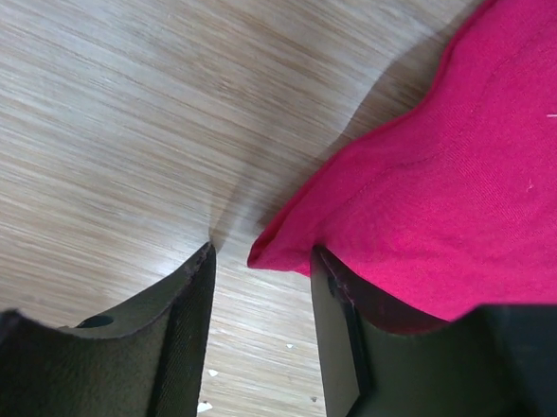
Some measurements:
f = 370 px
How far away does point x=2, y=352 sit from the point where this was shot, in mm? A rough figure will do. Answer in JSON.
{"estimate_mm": 35}
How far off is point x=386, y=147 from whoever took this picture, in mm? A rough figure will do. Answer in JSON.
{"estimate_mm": 119}
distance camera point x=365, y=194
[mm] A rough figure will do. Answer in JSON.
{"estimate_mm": 131}
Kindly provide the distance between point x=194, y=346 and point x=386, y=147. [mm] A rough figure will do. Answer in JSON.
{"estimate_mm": 85}
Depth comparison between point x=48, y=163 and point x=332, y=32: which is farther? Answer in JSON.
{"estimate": "point x=48, y=163"}
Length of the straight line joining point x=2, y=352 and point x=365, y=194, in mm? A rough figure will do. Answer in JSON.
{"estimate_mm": 113}
